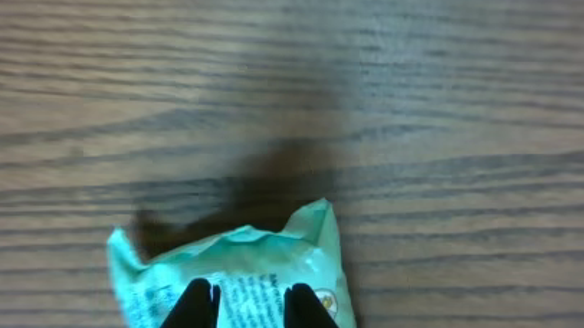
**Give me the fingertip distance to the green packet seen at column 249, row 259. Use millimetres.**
35

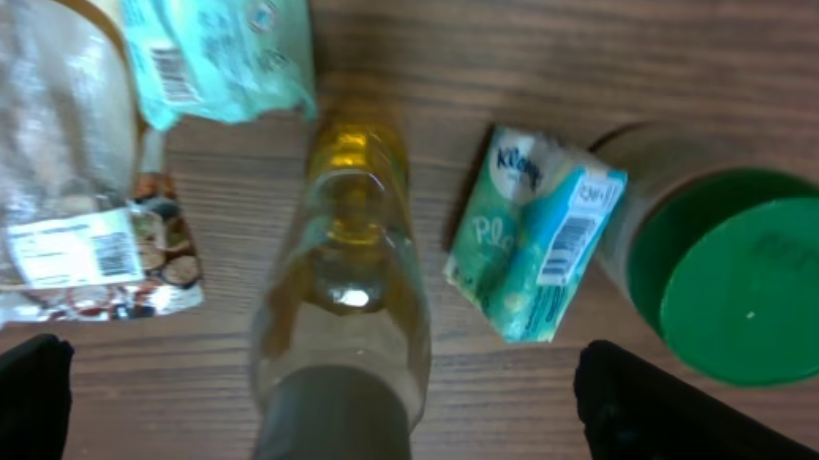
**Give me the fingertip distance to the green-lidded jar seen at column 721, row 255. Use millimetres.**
125

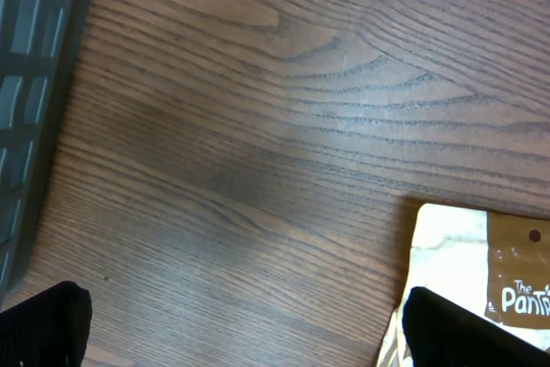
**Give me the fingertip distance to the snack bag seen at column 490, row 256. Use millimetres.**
205

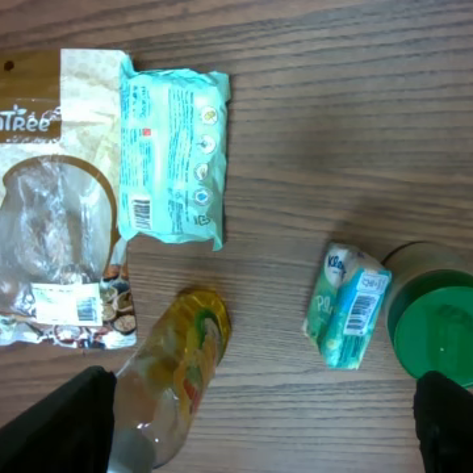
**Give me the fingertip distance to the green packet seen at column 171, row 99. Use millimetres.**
224

